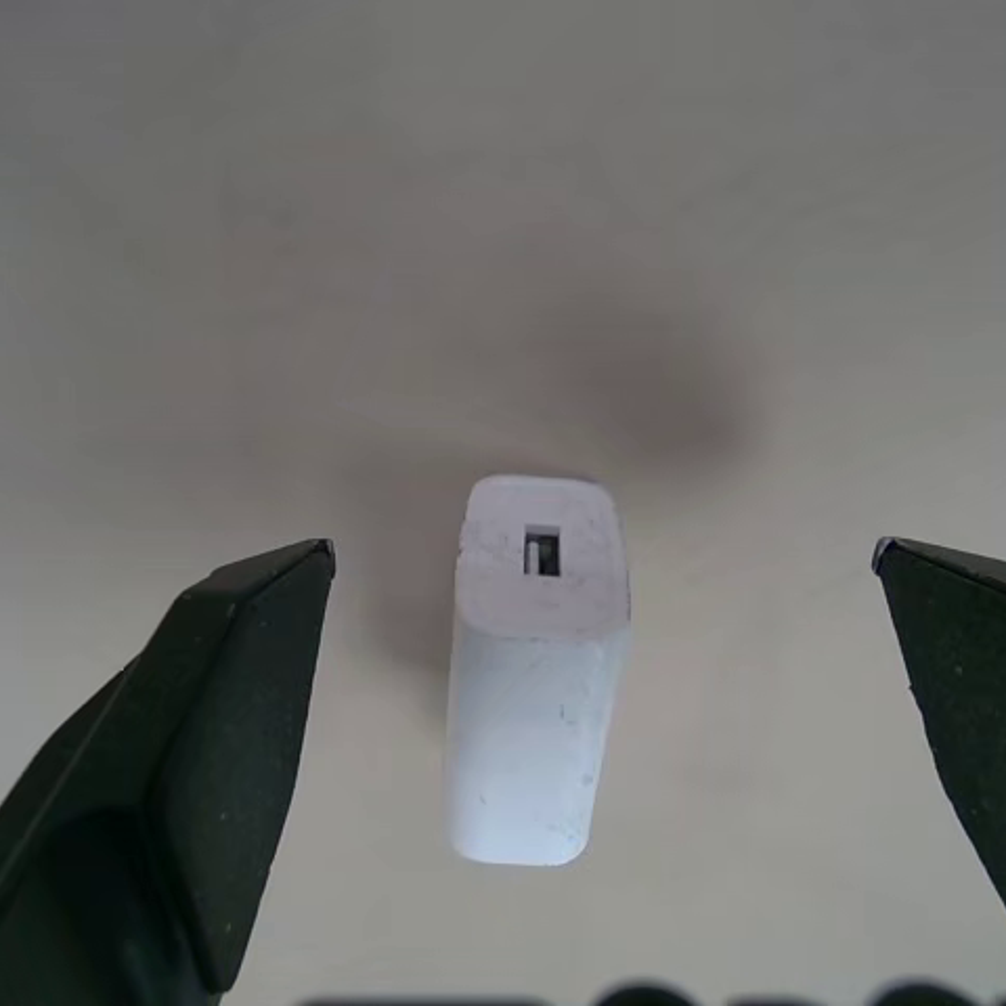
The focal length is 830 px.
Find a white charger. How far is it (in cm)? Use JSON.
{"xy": [531, 690], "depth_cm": 9.4}
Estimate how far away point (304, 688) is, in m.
0.094
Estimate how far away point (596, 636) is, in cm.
9.2
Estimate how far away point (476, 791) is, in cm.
10.3
